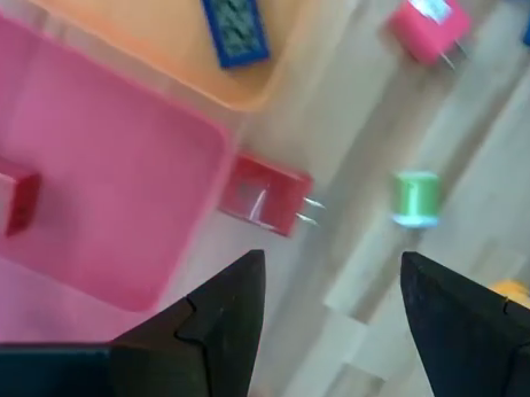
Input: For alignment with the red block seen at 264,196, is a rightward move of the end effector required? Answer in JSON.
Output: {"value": false}
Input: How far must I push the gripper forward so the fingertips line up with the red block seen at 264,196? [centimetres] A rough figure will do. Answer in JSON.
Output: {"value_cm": 15}
